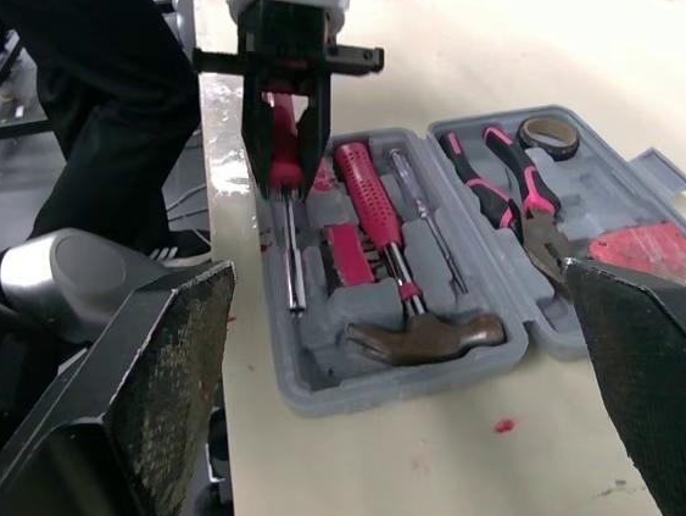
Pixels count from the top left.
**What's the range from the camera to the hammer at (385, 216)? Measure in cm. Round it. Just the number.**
28

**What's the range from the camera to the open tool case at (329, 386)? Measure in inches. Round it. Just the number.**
9

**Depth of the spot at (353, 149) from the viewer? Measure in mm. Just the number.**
331

